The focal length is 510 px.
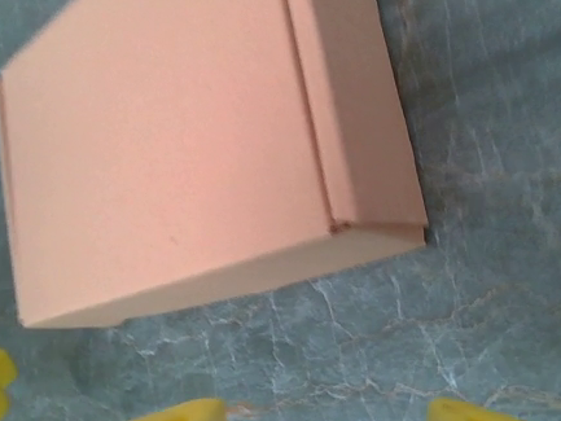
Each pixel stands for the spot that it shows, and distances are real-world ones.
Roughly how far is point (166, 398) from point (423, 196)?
5.33 inches

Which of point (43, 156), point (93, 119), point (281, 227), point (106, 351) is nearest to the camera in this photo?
point (281, 227)

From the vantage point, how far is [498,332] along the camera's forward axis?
4.84 inches

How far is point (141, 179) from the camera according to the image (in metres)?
0.149

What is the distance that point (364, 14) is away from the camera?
0.453 ft

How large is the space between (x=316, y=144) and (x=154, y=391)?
0.479 ft

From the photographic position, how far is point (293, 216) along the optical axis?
11.4cm

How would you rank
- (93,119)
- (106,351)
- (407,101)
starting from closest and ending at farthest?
(407,101) < (93,119) < (106,351)

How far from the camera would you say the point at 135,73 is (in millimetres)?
153

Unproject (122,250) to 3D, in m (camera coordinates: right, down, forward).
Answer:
(-0.046, 0.012, 0.154)

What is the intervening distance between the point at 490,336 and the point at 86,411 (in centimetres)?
19.8

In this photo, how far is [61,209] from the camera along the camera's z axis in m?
0.178

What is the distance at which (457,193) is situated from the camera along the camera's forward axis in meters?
0.132

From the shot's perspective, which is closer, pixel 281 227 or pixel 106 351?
pixel 281 227

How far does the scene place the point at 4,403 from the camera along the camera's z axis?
215mm

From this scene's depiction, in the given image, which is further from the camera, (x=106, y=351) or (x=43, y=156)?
(x=106, y=351)

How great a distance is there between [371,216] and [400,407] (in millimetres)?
63

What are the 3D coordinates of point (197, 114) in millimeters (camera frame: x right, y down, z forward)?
(-21, -25, 135)

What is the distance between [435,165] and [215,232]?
6.2 centimetres

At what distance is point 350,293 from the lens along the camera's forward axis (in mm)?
152

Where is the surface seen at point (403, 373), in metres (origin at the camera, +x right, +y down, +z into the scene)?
(0.035, 0.046, 0.139)

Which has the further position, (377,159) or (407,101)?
(407,101)

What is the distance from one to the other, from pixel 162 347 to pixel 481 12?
0.167m
